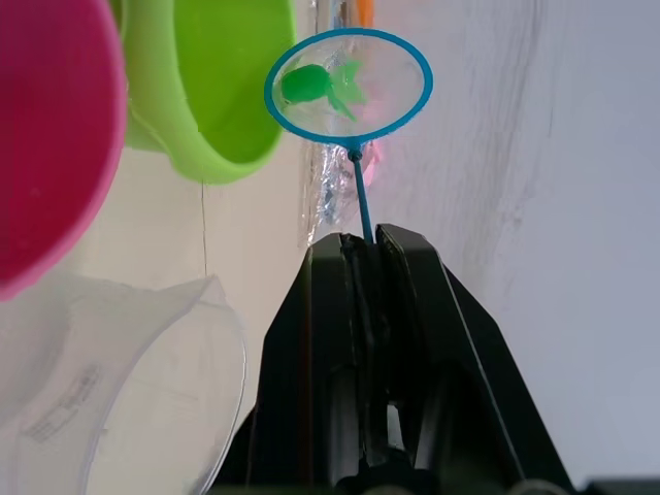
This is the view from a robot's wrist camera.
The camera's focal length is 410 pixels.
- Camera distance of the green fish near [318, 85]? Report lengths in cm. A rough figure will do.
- 18 cm
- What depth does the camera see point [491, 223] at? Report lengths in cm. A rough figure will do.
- 63 cm
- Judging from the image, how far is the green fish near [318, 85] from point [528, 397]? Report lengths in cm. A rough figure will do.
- 15 cm
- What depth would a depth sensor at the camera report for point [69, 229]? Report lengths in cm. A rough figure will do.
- 12 cm
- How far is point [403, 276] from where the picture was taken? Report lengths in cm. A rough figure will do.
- 7 cm
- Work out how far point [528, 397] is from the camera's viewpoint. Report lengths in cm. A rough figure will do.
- 6 cm
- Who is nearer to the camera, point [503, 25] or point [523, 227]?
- Point [503, 25]
